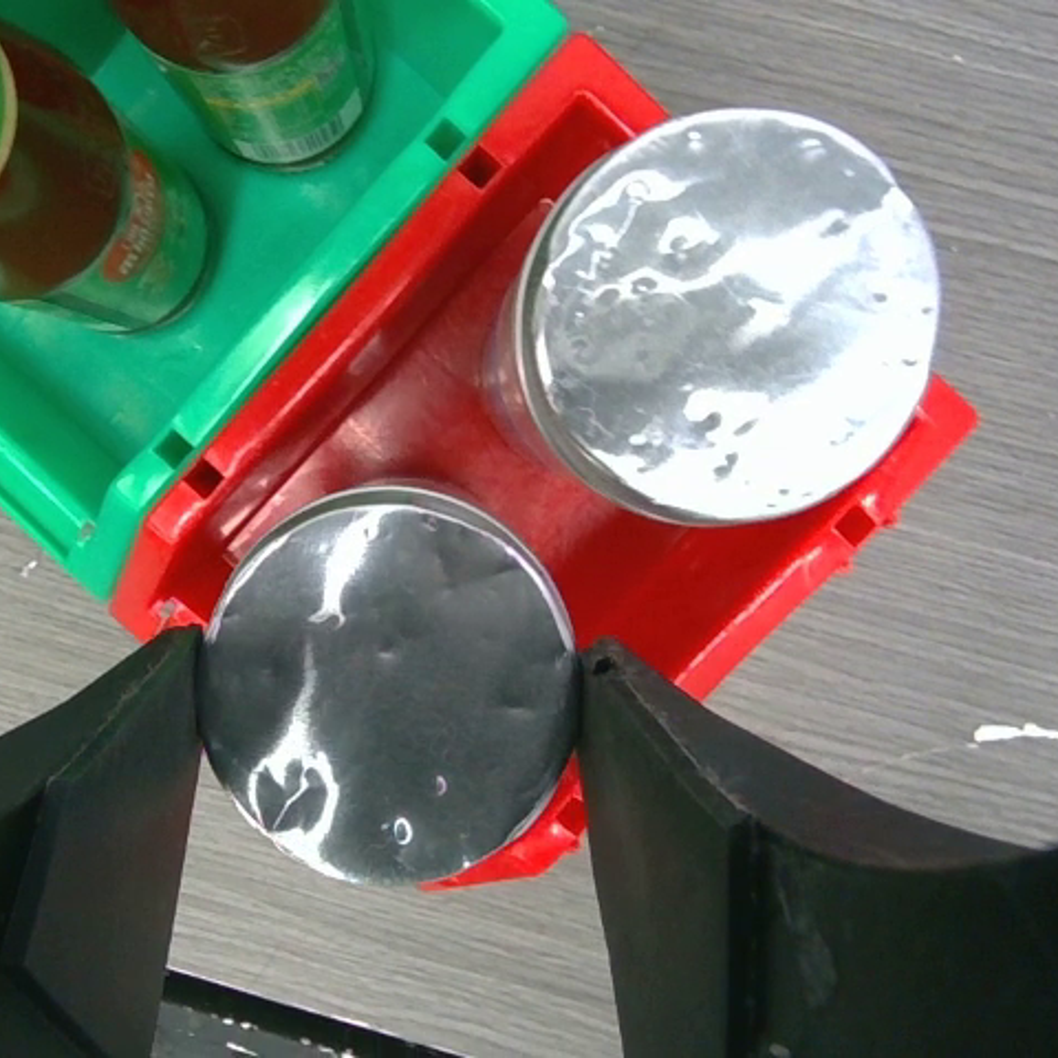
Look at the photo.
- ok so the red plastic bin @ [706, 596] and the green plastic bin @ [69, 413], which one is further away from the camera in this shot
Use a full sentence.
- Comparing the green plastic bin @ [69, 413] and the red plastic bin @ [706, 596], the more distant object is the green plastic bin.
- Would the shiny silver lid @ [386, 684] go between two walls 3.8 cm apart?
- No.
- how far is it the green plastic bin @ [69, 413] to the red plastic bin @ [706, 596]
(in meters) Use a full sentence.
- The green plastic bin @ [69, 413] and the red plastic bin @ [706, 596] are 0.191 m apart.
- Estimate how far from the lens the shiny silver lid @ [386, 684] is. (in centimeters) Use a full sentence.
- The estimated depth of the shiny silver lid @ [386, 684] from the camera is 13.3 cm.
